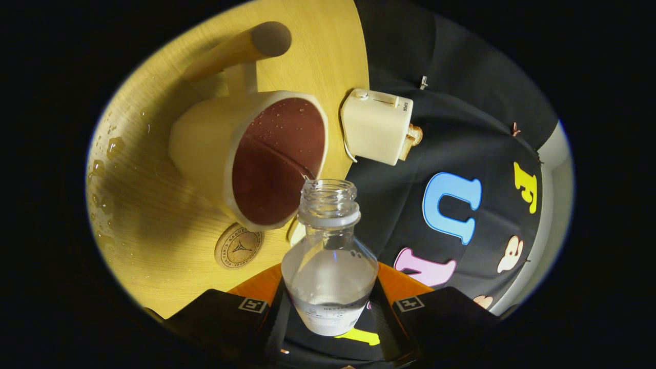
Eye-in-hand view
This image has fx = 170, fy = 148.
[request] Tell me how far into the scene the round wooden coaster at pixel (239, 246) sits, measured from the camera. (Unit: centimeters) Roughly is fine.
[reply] 19 centimeters from the camera.
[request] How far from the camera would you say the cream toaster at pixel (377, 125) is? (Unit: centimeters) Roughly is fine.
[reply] Its depth is about 33 centimeters.
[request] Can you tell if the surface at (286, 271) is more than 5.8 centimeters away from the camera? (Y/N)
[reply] Y.
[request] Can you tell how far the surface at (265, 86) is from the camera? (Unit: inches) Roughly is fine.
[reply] 6 inches or so.
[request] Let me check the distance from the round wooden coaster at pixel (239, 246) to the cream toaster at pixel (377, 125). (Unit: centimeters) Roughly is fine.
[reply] It comes to 37 centimeters.
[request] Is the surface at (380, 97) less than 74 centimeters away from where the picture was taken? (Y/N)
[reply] Y.
